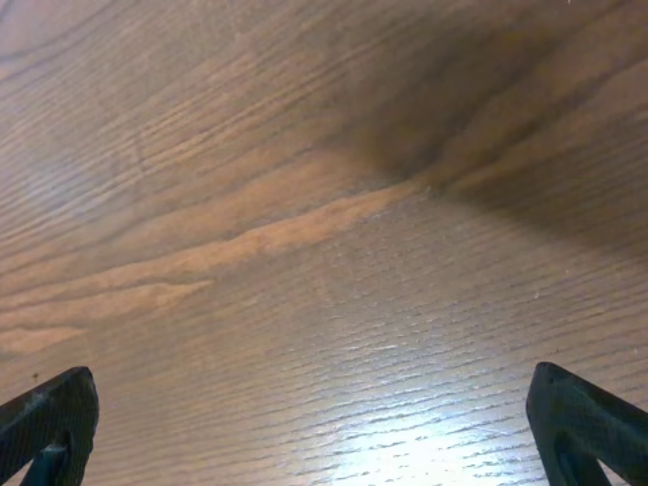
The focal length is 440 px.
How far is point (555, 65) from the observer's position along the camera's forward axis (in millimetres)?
194

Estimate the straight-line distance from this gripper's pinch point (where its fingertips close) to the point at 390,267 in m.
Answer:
0.13

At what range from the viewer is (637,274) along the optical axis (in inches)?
7.09

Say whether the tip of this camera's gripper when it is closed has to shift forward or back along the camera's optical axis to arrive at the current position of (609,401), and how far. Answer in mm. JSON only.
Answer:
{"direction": "back", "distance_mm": 18}

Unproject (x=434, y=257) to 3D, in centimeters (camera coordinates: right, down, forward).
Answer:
(5.2, 0.7, 20.8)

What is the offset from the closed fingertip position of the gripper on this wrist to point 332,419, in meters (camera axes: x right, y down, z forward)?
(0.008, 0.054, 0.126)

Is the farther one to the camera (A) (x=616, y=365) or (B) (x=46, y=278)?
(B) (x=46, y=278)

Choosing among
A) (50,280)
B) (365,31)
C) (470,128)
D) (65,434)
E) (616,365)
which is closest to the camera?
(65,434)

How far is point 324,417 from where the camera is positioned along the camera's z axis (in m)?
0.22

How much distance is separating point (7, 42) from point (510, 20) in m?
0.36

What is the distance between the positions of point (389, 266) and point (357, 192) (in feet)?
0.13

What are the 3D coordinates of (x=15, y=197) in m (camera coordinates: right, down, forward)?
(-0.229, -0.034, 0.315)

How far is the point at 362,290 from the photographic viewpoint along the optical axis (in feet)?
0.72

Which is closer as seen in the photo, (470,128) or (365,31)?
(470,128)

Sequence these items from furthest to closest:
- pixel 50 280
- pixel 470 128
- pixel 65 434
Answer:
pixel 50 280 → pixel 470 128 → pixel 65 434

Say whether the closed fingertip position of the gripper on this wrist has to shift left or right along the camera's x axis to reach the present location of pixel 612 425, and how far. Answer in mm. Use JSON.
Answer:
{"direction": "right", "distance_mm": 49}

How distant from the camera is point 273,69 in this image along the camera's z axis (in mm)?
243

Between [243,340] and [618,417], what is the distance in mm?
195

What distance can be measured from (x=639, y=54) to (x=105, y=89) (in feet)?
0.97

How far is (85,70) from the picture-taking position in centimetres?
29.5

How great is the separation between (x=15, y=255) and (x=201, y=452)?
203 mm

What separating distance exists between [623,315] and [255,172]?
18.5 cm

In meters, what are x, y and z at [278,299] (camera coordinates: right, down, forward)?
(-0.024, 0.030, 0.235)

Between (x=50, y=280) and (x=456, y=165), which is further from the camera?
(x=50, y=280)

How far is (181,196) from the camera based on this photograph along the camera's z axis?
0.26 m

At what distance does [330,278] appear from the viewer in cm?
22.6

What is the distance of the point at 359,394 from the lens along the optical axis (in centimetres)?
21.7
